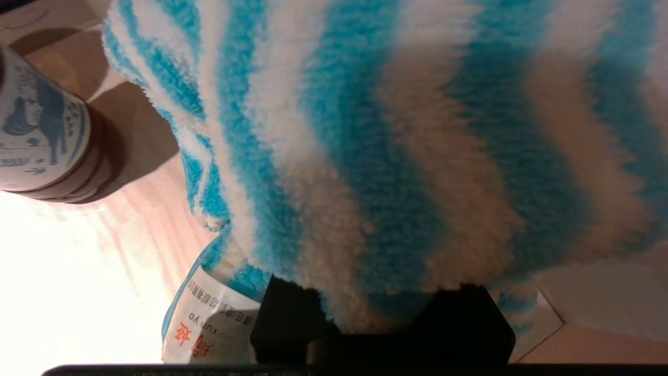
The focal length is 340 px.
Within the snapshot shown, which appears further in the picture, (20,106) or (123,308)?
(123,308)

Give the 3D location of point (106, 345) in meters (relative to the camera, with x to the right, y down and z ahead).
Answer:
(-0.136, 0.093, 0.200)

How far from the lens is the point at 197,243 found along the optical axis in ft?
0.711

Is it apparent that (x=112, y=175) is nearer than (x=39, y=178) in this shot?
No

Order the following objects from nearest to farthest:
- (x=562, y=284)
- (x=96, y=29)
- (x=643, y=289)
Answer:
(x=643, y=289)
(x=562, y=284)
(x=96, y=29)

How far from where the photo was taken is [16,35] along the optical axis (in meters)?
0.237

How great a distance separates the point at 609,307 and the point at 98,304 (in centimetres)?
28.8

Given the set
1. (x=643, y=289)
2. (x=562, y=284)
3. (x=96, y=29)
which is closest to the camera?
(x=643, y=289)

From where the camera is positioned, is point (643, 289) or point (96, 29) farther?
point (96, 29)

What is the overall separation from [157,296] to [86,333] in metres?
0.045

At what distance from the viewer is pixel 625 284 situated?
0.154 m

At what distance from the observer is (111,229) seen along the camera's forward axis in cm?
21.7

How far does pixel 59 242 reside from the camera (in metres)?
0.214

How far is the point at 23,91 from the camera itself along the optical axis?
0.149 m

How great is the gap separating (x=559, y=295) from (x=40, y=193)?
0.311m

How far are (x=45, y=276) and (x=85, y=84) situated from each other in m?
0.133

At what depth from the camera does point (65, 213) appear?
21.8cm

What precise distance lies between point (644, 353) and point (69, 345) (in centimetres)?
34.3

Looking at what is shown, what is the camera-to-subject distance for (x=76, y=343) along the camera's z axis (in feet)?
0.654

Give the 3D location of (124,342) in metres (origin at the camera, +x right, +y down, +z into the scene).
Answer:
(-0.126, 0.091, 0.201)

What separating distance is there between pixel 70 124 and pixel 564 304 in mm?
301

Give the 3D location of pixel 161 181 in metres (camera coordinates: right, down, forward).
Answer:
(-0.116, -0.006, 0.226)

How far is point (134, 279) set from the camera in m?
0.210
